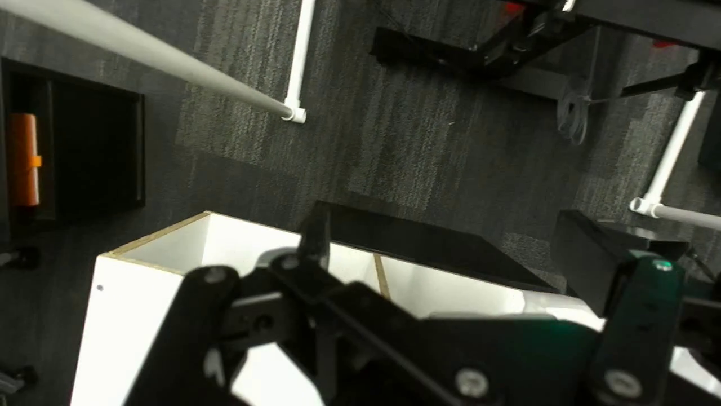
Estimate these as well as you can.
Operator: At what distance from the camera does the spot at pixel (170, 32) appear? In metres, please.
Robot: Close to 1.148 m.
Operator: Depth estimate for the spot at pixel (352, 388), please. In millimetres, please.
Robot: 78 mm from the camera.
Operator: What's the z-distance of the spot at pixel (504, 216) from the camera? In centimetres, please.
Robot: Maybe 124.0 cm.
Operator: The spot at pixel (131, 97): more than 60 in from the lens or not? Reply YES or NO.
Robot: NO
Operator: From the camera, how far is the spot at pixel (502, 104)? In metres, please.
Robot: I'd estimate 1.192 m.
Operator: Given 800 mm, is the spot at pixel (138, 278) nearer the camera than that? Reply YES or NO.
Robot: YES
